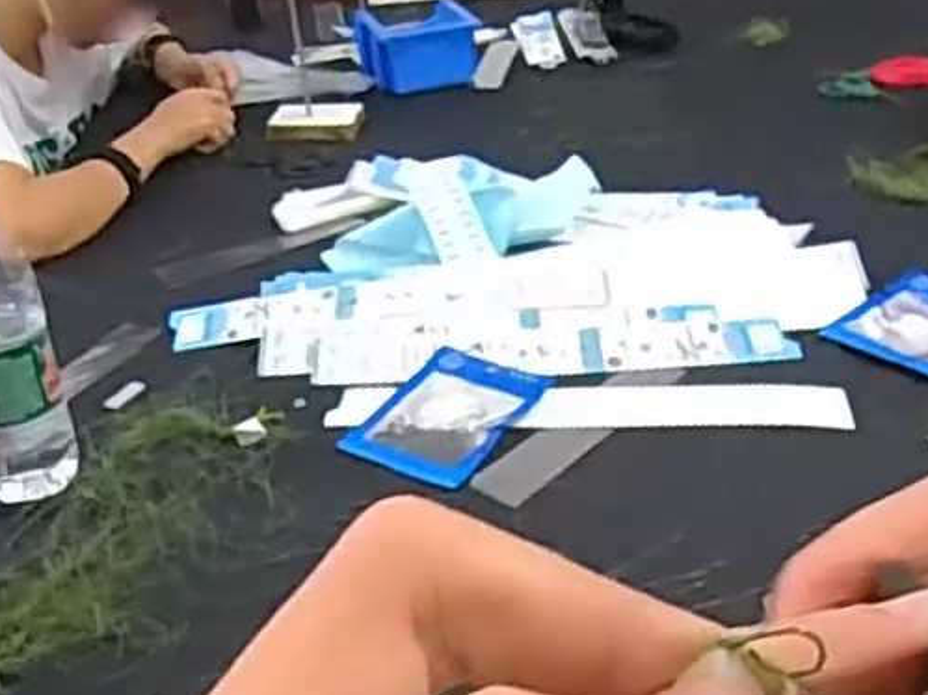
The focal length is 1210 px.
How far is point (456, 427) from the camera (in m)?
0.851
